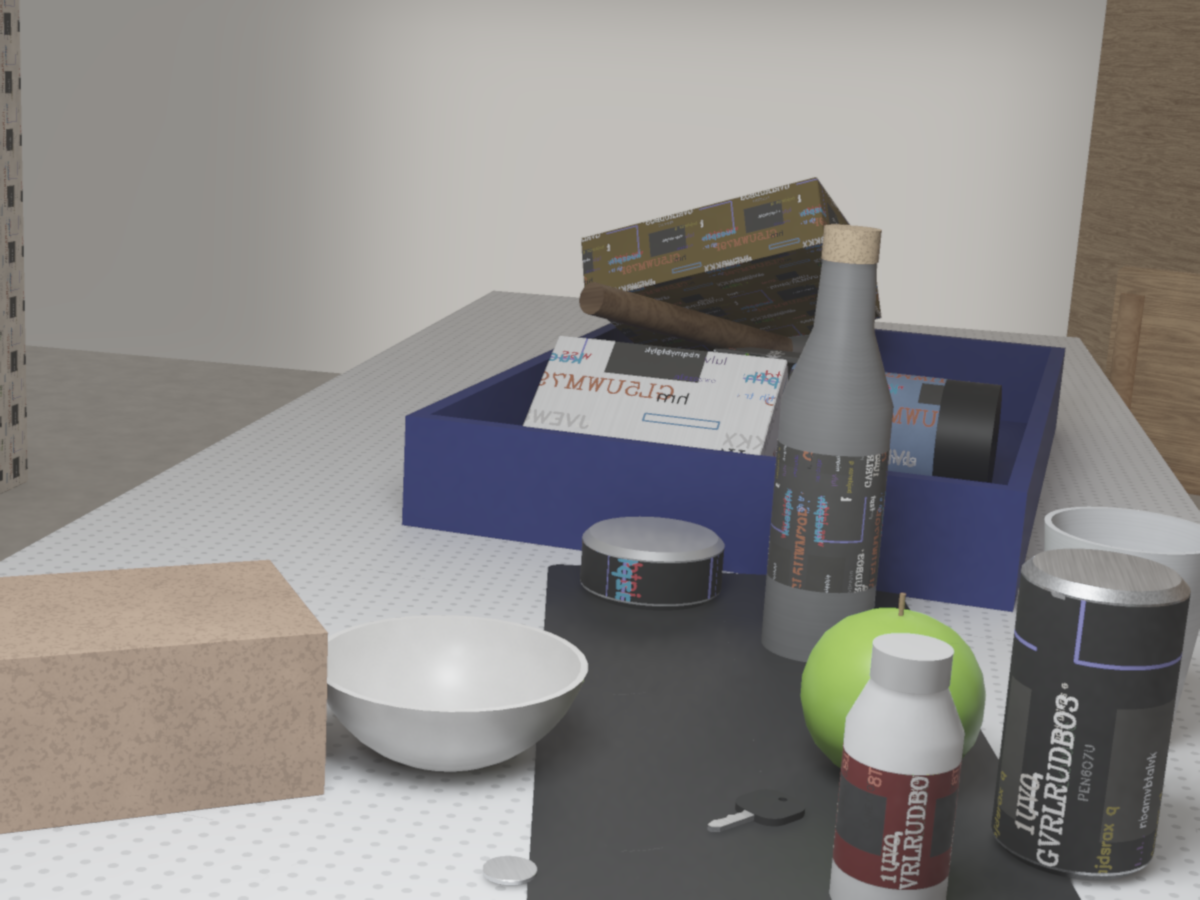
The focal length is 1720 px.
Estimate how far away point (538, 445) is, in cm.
110.5
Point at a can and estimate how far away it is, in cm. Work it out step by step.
Pixel: (651, 563)
Opposite edges: (581, 559), (722, 567)
Size in the image = √((722 - 581)² + (567 - 559)²) = 141 px
Physical size ≈ 8.3 cm
Depth = focal length · physical size / size in the image = 1720 · 8.3 / 141 = 101.2 cm
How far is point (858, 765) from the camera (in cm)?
64.0
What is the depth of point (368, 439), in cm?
138.6
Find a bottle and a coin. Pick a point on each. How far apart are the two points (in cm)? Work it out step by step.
Bottle: pixel (899, 776), depth ≈ 63.1 cm
Coin: pixel (509, 870), depth ≈ 66.6 cm
Difference across the image ≈ 15.1 cm
Depth difference = 66.6 - 63.1 = 3.5 cm
Distance = √(difference across the image² + depth difference²) = √(15.1² + 3.5²) = 15.5 cm
